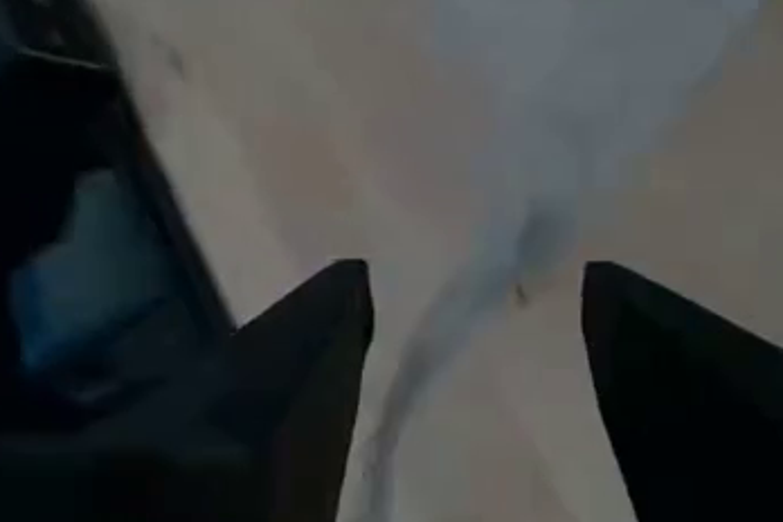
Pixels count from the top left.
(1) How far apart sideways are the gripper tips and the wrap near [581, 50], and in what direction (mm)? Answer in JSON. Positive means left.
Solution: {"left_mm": -45}
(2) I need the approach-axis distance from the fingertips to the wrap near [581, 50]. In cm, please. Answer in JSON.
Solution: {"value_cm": 12.8}
